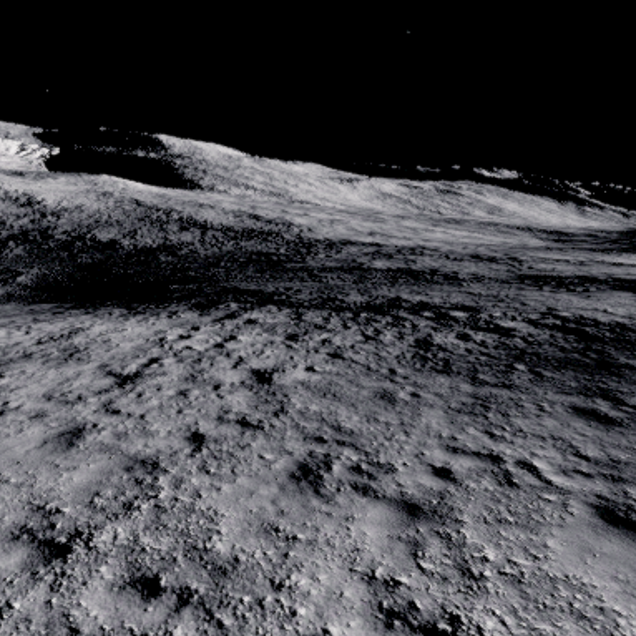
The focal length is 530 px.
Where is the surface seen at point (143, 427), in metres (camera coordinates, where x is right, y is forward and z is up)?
(-2.95, 9.90, -1.88)

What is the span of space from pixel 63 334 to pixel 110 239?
60231 millimetres

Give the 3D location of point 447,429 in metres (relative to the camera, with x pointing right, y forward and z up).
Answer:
(2.39, 9.53, -2.00)

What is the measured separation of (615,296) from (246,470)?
23780 mm

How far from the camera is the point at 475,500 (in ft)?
22.6

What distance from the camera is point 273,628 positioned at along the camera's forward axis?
4.77m

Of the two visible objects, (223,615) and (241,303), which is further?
(241,303)

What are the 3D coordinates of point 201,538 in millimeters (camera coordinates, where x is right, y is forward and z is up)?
(-1217, 6222, -2400)

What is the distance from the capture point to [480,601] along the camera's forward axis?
16.4 feet

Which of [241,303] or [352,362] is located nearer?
[352,362]

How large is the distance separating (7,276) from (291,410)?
182ft

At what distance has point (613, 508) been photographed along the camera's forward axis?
6.52 m

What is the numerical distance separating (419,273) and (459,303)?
16076mm

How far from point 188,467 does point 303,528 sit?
247 centimetres

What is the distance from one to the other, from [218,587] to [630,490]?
5.45 meters

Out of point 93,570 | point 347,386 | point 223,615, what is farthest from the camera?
point 347,386

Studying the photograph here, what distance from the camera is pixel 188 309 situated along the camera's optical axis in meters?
29.0

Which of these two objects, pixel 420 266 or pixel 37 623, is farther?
pixel 420 266

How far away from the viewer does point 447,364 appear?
47.1ft

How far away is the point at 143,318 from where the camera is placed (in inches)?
1039

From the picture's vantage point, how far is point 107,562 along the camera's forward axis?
5.85 meters

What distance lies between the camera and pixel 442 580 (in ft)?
17.5

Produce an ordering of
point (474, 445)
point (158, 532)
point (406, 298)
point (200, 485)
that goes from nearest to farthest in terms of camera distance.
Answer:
point (158, 532) → point (200, 485) → point (474, 445) → point (406, 298)
